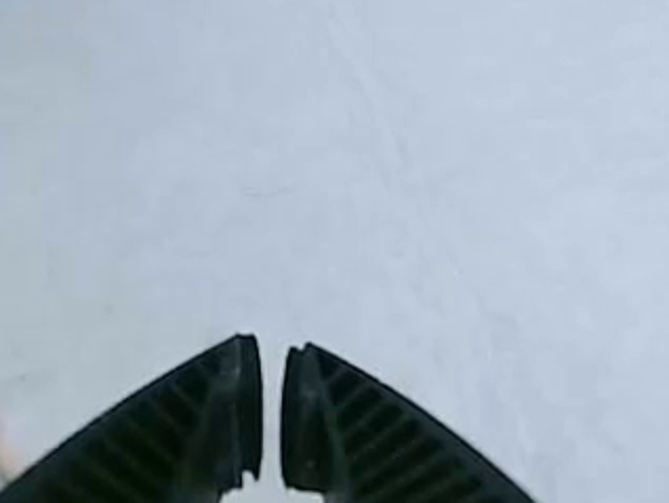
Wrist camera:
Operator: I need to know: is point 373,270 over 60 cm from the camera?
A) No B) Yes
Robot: A
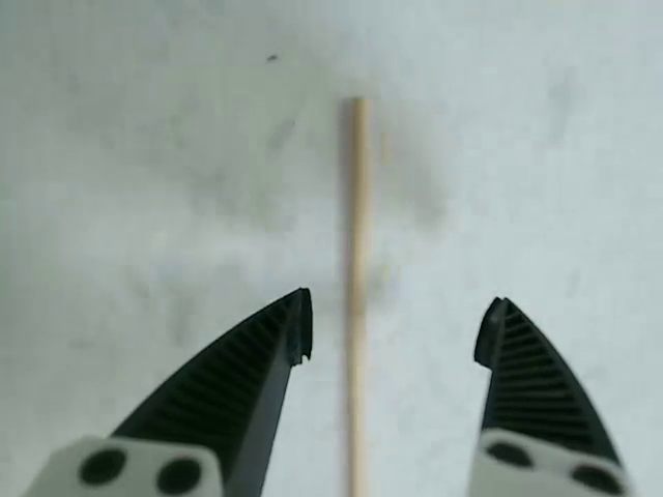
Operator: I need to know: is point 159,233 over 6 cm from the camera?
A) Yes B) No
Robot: A
